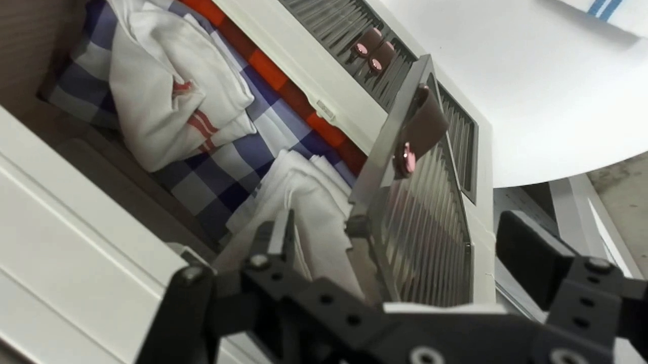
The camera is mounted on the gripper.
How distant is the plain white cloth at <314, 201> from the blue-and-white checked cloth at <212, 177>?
15.5 centimetres
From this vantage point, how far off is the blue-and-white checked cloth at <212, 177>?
43.7 centimetres
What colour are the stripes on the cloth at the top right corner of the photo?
Blue
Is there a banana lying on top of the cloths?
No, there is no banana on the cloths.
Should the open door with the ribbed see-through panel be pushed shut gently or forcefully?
Gently
